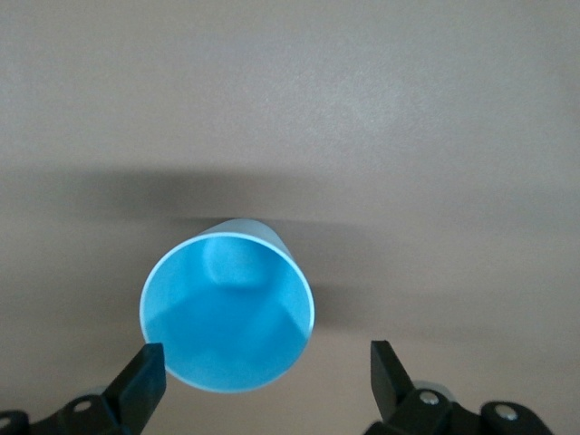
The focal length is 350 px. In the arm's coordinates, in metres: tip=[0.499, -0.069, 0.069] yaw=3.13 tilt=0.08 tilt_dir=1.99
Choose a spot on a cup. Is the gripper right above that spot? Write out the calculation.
Cup: pixel (228, 304)
Spot straight below the gripper: (270, 306)
Offset right in the image ~ -0.027 m
Offset up in the image ~ -0.005 m
Image right, in the arm's axes = (cos(yaw), sin(yaw)) = (cos(3.13), sin(3.13)) = (-1.000, 0.012)
Image up, in the arm's axes = (-sin(yaw), cos(yaw)) = (-0.012, -1.000)
Move = offset right * image right + offset up * image up = -0.027 * (-1.000, 0.012) + (-0.005) * (-0.012, -1.000) = (0.027, 0.005) m
Goal = tip + move = (0.499, -0.069) + (0.027, 0.005) = (0.526, -0.064) m
Distance to move = sqrt(0.027**2 + 0.005**2) = 0.027 m
Lined up (within 0.02 m)? 0.027 >= 0.02, so no
